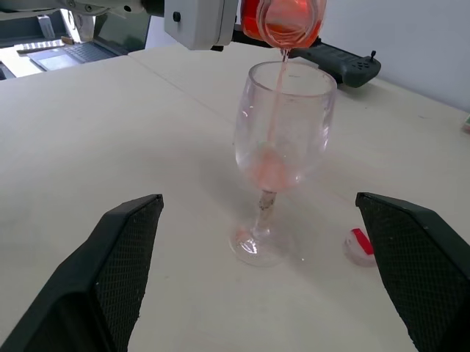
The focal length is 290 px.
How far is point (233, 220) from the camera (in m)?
0.313
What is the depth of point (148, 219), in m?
0.090
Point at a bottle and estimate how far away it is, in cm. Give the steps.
Pixel: (284, 23)
Edges: (241, 24), (321, 24)
Span in pixels = 321 - 241 = 80 px
True span ≈ 5.4 cm
Distance = focal length * true span / span in pixels = 290 * 5.4 / 80 = 19.6 cm
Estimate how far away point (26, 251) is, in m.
0.271
